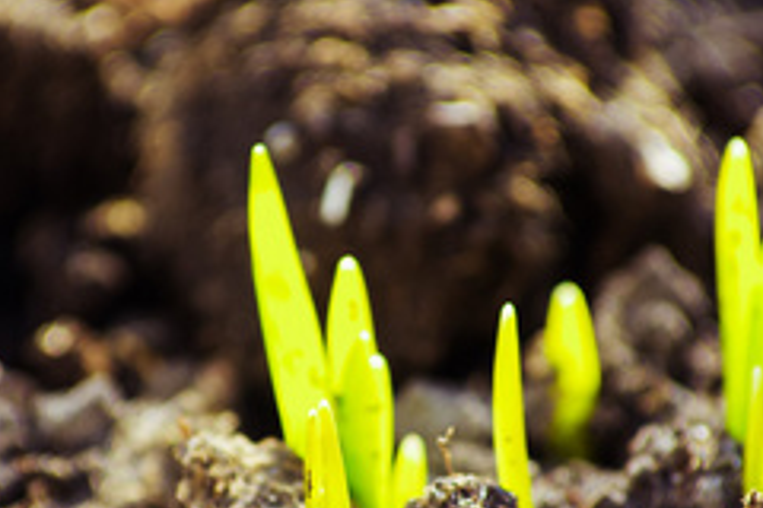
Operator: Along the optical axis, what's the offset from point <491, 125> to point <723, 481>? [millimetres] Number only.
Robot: -53
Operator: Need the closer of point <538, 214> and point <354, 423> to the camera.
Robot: point <354, 423>
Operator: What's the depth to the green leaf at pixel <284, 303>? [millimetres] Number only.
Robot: 224
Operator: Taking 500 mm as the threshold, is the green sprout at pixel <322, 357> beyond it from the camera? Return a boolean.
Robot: false
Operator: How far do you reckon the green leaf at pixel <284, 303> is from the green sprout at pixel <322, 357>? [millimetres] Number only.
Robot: 9
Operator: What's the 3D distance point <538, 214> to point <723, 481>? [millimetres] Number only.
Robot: 74
